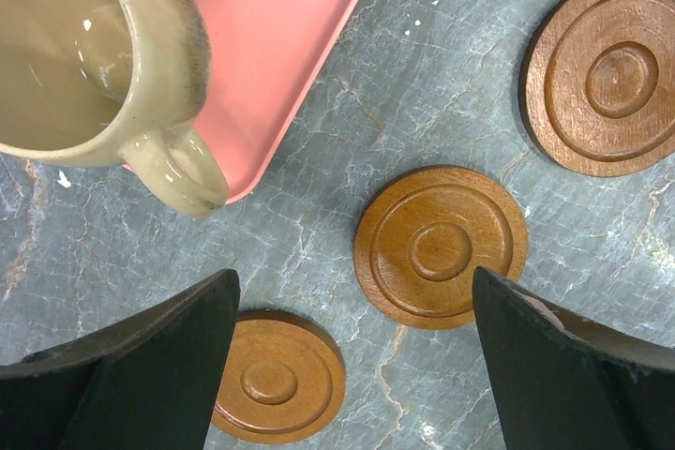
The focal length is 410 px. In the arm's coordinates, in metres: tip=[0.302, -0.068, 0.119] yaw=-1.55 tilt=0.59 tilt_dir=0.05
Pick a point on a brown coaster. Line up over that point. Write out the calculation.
Brown coaster: pixel (442, 225)
Where the gripper would land: (358, 204)
Error right in the picture ≈ 0.052 m
Error up in the picture ≈ -0.012 m
Picture right, in the arm's axes = (cos(yaw), sin(yaw)) = (cos(-1.55), sin(-1.55)) = (0.021, -1.000)
Picture up, in the arm's axes = (-sin(yaw), cos(yaw)) = (1.000, 0.021)
Move = error right × picture right + error up × picture up = 0.052 × (0.021, -1.000) + (-0.012) × (1.000, 0.021) = (-0.011, -0.052) m
Goal = tip + move = (0.302, -0.068) + (-0.011, -0.052) = (0.291, -0.120) m
Length of the move = √((-0.011)² + (-0.052)²) = 0.053 m
Lined up before moving (within 0.02 m)? 0.053 ≥ 0.02, so no
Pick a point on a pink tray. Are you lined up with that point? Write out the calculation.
Pink tray: pixel (274, 37)
Where the gripper would land: (358, 204)
Error right in the picture ≈ -0.046 m
Error up in the picture ≈ 0.097 m
Picture right, in the arm's axes = (cos(yaw), sin(yaw)) = (cos(-1.55), sin(-1.55)) = (0.021, -1.000)
Picture up, in the arm's axes = (-sin(yaw), cos(yaw)) = (1.000, 0.021)
Move = error right × picture right + error up × picture up = -0.046 × (0.021, -1.000) + 0.097 × (1.000, 0.021) = (0.096, 0.048) m
Goal = tip + move = (0.302, -0.068) + (0.096, 0.048) = (0.398, -0.020) m
Length of the move = √(0.096² + 0.048²) = 0.107 m
Lined up (within 0.02 m)? 0.107 ≥ 0.02, so no
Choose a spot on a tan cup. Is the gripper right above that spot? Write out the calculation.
Tan cup: pixel (80, 91)
Where the gripper would land: (358, 204)
Error right in the picture ≈ -0.148 m
Error up in the picture ≈ 0.069 m
Picture right, in the arm's axes = (cos(yaw), sin(yaw)) = (cos(-1.55), sin(-1.55)) = (0.021, -1.000)
Picture up, in the arm's axes = (-sin(yaw), cos(yaw)) = (1.000, 0.021)
Move = error right × picture right + error up × picture up = -0.148 × (0.021, -1.000) + 0.069 × (1.000, 0.021) = (0.066, 0.149) m
Goal = tip + move = (0.302, -0.068) + (0.066, 0.149) = (0.368, 0.081) m
Length of the move = √(0.066² + 0.149²) = 0.163 m
Lined up (within 0.02 m)? 0.163 ≥ 0.02, so no
